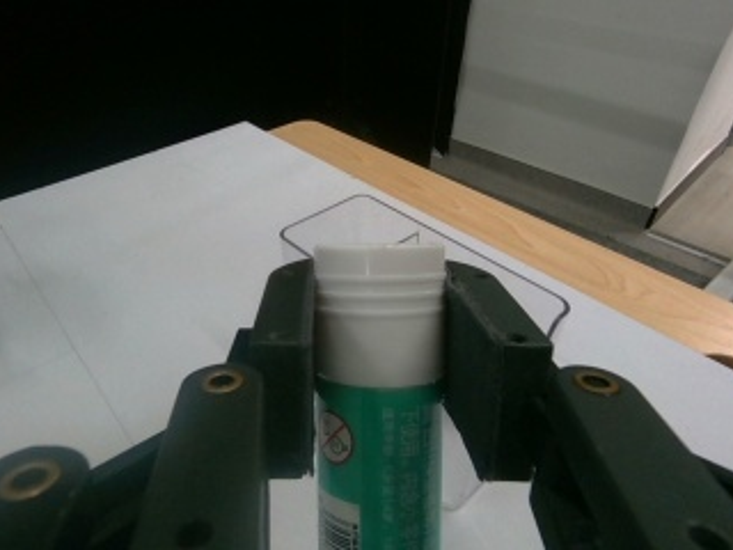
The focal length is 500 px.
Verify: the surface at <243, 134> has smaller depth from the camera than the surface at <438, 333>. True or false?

false

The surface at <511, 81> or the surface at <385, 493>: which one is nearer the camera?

the surface at <385, 493>

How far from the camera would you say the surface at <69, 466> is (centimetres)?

5.8 cm

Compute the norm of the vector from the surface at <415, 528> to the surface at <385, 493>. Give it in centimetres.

0.9 cm

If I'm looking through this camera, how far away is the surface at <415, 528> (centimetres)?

9.3 cm

